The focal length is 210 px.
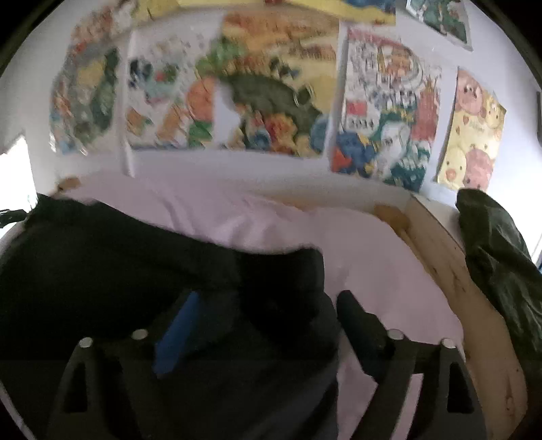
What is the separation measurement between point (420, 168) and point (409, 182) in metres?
0.050

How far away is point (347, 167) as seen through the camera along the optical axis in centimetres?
42.7

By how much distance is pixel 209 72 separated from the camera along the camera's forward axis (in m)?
0.342

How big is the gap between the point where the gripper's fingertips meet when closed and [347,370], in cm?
13.2

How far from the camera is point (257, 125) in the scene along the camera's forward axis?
16.00 inches

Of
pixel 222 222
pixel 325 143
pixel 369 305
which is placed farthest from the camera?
pixel 325 143

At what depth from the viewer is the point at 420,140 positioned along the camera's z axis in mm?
357

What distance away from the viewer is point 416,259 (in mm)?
251

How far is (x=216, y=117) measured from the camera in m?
0.402

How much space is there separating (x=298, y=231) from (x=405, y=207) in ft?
0.997

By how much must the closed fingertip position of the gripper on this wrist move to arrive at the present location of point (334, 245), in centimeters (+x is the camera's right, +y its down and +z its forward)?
(9.8, -1.8, 16.8)

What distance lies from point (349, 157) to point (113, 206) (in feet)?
1.663

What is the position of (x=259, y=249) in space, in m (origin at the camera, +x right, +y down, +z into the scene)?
(-0.012, 0.024, 0.311)

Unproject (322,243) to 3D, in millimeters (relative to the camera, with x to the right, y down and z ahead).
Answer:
(84, 15, 306)

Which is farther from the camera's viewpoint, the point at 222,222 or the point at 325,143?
the point at 325,143

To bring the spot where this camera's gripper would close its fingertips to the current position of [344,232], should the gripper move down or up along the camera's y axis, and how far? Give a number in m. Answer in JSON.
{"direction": "up", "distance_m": 0.038}

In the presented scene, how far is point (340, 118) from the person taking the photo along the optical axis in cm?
37.2

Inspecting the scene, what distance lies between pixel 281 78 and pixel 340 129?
16.8 centimetres

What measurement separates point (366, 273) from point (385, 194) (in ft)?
0.960

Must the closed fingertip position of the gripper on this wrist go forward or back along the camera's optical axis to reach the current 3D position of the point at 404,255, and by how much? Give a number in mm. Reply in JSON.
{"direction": "forward", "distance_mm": 126}

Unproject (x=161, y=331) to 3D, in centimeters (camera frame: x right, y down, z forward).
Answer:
(-4.4, 4.0, 6.9)

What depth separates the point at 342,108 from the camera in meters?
0.359

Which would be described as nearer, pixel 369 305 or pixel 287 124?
pixel 369 305

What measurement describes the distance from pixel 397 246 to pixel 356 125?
27.2 cm

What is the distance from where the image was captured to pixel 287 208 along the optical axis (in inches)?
15.94

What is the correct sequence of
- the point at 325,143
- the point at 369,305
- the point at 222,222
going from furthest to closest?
the point at 325,143, the point at 222,222, the point at 369,305
